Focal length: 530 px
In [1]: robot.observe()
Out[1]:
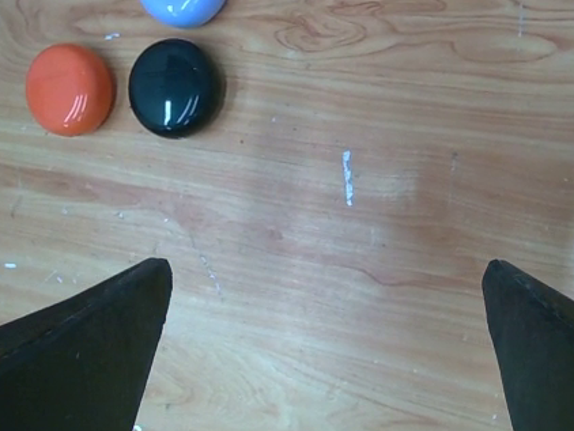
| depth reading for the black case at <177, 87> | 255 mm |
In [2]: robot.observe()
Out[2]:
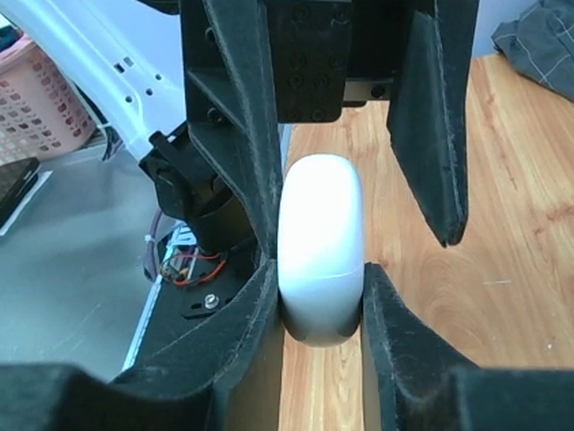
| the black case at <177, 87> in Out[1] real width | 47 mm |
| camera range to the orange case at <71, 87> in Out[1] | 272 mm |
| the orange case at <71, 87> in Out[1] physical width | 49 mm |
